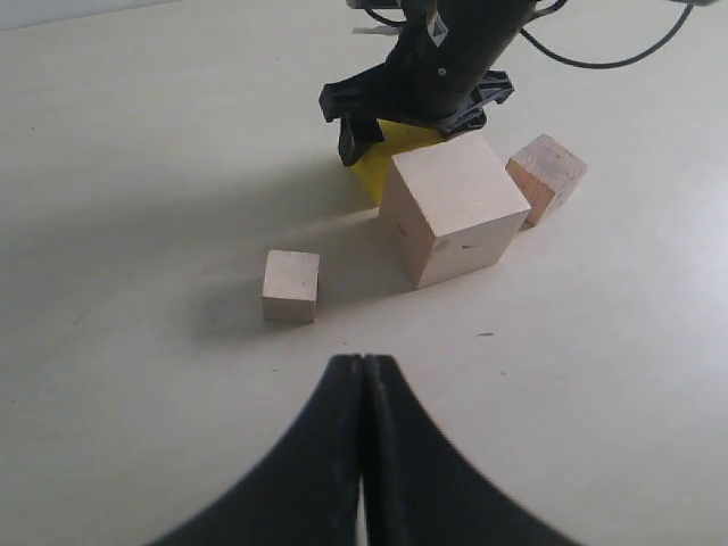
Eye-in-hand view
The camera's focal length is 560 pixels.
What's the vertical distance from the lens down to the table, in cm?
Approximately 39.6 centimetres
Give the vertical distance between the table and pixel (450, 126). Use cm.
Approximately 8.5 centimetres
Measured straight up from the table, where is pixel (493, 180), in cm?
Approximately 7.9 centimetres
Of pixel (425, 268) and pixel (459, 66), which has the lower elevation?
Pixel (425, 268)
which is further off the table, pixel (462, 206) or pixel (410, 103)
Pixel (410, 103)
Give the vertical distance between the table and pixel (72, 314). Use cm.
Approximately 0.0 centimetres
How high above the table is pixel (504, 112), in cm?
Approximately 0.0 centimetres
